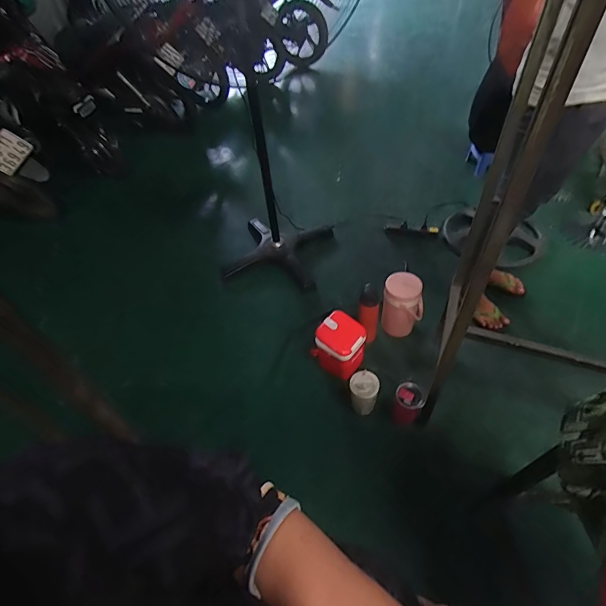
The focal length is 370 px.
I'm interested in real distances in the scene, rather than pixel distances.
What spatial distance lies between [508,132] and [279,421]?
1.263 metres

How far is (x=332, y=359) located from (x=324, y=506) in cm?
56.7

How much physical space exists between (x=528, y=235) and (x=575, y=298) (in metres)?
0.520

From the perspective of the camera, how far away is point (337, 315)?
4.719ft

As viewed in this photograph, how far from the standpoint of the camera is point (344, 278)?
6.011 ft

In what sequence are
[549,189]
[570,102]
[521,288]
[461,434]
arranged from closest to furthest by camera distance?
[570,102] < [549,189] < [461,434] < [521,288]

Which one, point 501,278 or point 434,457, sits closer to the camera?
point 434,457

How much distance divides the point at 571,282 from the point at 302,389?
1.357 m

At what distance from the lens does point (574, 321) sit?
1.678m

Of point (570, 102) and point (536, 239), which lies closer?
point (570, 102)

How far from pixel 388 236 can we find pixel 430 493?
51.20 inches

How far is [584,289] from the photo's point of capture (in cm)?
170.9

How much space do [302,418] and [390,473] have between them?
396 mm

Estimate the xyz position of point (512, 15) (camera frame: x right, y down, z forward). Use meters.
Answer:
(1.126, -1.544, 2.004)

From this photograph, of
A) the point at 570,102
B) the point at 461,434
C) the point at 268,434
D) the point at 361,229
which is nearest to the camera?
the point at 570,102

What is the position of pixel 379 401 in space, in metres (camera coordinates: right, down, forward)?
(0.303, 0.390, 1.475)

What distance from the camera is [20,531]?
144 mm

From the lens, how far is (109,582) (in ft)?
0.519

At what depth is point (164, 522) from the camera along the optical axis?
0.639 feet

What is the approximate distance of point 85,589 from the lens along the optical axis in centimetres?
14.8

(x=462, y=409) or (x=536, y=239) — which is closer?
(x=462, y=409)

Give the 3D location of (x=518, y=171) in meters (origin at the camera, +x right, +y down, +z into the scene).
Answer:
(0.345, -0.210, 0.597)

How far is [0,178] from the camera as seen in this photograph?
5.493ft
